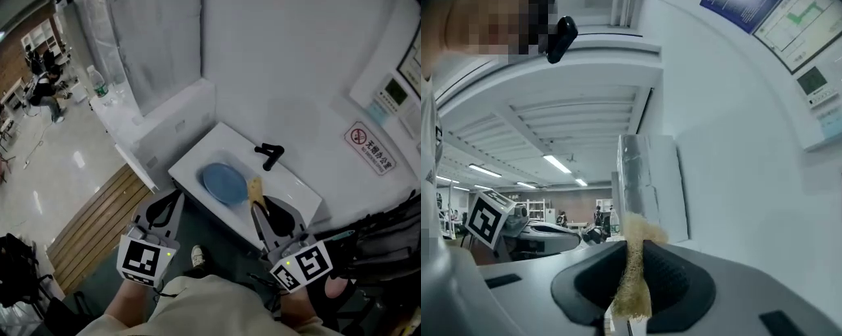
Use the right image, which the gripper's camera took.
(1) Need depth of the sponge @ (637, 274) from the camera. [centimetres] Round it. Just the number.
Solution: 9
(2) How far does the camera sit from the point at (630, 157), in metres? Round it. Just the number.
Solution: 0.69
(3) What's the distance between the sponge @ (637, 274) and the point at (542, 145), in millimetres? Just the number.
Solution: 2850
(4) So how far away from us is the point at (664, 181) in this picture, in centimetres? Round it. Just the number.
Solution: 68
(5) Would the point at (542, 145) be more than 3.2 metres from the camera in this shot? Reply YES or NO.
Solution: NO.
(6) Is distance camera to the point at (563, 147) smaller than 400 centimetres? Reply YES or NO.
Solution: YES.
